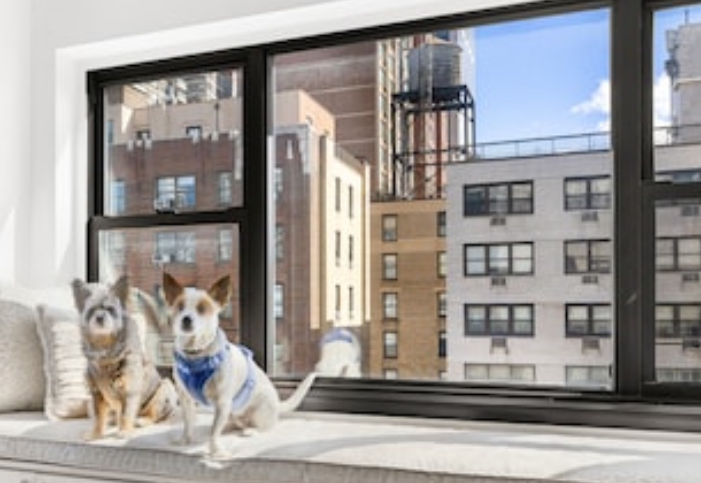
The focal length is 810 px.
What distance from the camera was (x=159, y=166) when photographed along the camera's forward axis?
3088 millimetres

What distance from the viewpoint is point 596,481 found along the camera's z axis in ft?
5.96

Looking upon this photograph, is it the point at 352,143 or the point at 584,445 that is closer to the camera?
the point at 584,445

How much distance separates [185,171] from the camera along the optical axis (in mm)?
3049

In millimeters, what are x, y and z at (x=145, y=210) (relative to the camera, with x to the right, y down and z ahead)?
(-800, -122, 3086)

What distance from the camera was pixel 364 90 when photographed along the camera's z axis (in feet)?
9.51

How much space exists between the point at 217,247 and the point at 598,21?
57.4 inches

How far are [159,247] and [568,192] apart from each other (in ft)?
4.81

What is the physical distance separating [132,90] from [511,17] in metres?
1.44

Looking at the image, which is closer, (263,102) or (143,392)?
(143,392)

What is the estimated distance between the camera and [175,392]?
8.10ft

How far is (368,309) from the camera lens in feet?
9.20

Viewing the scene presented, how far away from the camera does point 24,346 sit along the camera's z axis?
8.40 feet

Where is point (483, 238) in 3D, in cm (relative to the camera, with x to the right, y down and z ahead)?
(42, -1, 272)

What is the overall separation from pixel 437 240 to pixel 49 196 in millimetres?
1462

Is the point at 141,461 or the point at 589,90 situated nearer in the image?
the point at 141,461

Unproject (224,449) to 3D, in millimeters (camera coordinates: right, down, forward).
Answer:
(-337, 553, 2091)

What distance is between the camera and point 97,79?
3.18 meters

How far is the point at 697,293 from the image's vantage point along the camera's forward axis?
2.53m

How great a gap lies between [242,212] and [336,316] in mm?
512

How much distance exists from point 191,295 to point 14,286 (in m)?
0.92
